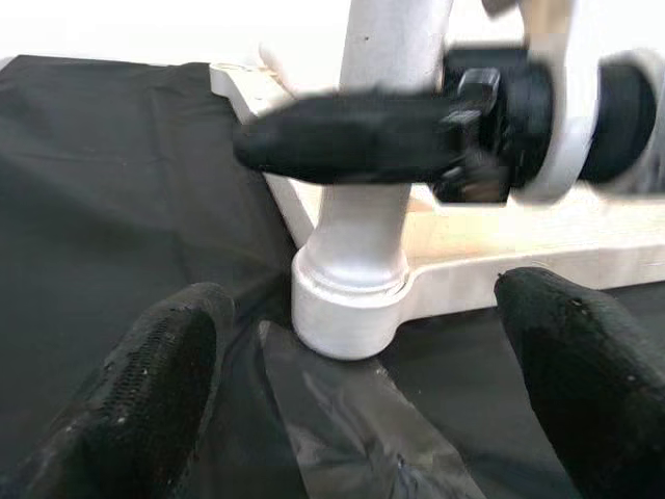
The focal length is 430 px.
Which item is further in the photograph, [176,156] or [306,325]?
[176,156]

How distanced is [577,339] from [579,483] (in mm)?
24

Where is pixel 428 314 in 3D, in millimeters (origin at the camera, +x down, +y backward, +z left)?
(33, -212, -48)

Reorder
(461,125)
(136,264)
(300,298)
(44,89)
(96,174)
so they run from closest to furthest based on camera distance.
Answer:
(461,125)
(300,298)
(136,264)
(96,174)
(44,89)

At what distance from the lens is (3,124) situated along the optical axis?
34.9 cm

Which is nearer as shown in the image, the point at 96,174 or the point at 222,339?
the point at 222,339

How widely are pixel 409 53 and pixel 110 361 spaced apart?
114mm

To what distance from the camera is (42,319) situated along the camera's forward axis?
18.0cm

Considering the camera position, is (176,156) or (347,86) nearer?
(347,86)

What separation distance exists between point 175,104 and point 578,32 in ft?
1.417

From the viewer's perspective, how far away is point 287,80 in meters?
0.438

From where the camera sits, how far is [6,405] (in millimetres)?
147

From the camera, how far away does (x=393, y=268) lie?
0.174 meters

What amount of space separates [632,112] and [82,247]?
25.0 centimetres

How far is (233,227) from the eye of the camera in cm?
26.6

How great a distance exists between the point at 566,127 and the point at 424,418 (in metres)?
0.118

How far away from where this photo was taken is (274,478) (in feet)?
0.464

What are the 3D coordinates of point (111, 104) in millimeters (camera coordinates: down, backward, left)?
(-151, -436, 232)

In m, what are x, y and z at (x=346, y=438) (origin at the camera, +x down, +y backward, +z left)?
(0.071, -0.158, -0.005)

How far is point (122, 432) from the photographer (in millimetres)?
57

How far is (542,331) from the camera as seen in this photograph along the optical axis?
79 millimetres

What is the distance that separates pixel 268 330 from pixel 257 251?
6.4 cm

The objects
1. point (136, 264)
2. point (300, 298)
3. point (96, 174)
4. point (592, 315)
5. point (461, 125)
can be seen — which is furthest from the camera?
point (96, 174)
